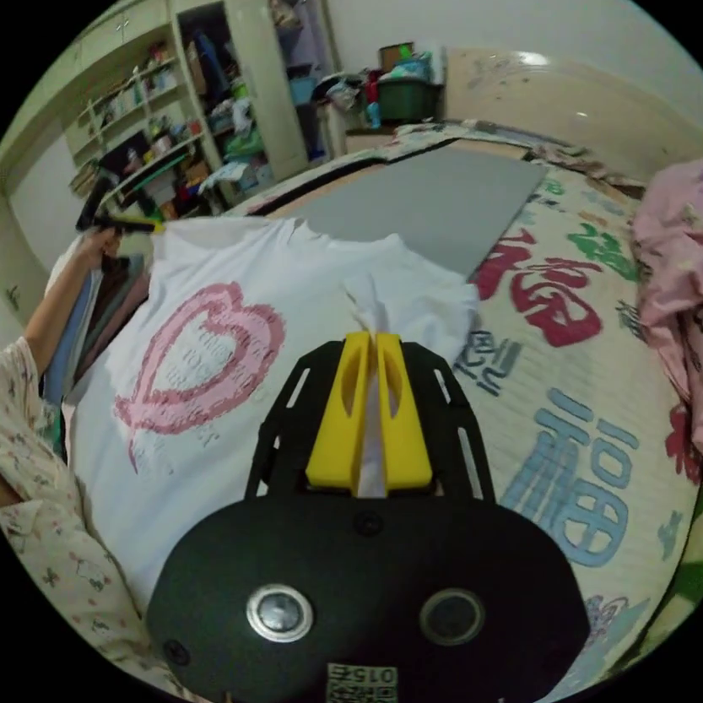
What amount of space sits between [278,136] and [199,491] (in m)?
4.265

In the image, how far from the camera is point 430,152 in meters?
1.028

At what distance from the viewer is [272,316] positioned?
1.392 feet

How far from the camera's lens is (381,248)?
1.525ft

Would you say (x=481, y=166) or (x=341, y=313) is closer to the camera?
(x=341, y=313)

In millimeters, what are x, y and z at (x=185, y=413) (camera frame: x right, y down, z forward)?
(-289, 108, 348)

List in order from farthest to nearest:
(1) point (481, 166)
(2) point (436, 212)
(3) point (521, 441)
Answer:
(1) point (481, 166) → (2) point (436, 212) → (3) point (521, 441)

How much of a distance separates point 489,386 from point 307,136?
4.615 meters

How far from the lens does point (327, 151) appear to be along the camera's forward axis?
2.818m

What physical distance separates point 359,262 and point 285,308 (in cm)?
17.1

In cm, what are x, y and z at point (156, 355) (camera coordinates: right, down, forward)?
(-45.0, 1.4, 44.2)

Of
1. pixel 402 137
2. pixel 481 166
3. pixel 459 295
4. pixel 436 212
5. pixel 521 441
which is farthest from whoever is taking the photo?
pixel 402 137

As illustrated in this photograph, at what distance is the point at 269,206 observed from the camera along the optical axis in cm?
85.3

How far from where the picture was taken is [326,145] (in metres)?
2.743

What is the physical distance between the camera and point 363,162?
96.8 cm

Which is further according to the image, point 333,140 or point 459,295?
point 333,140

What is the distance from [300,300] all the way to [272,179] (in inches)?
152.90

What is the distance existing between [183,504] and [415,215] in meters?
0.796

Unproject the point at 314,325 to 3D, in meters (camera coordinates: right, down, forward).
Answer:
(-0.062, -0.043, 0.391)

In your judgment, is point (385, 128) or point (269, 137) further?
point (269, 137)

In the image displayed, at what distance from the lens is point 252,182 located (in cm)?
293.4

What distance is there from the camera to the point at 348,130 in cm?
204.1

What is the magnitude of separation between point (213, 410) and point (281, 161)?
4081 mm
